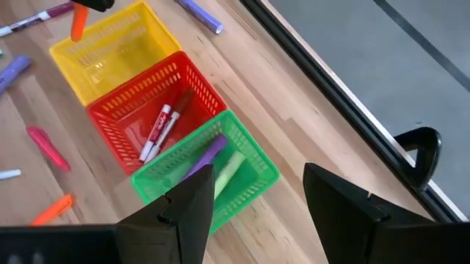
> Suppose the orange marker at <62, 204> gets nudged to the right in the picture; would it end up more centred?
yes
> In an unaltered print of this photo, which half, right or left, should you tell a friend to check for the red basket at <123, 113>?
left
